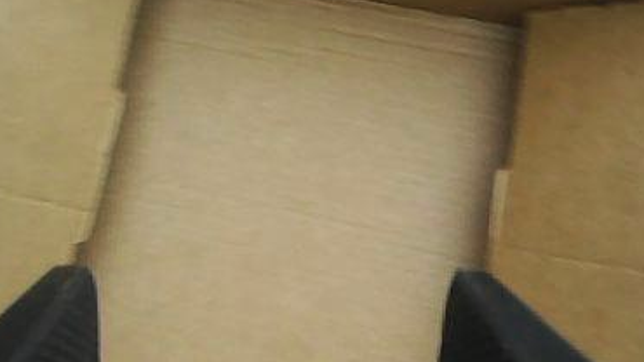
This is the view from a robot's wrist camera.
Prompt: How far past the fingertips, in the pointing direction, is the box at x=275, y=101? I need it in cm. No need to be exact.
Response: Something like 23 centimetres.

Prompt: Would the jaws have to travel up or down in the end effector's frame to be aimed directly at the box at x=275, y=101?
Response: Go down.

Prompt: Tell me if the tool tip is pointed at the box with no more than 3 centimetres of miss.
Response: no

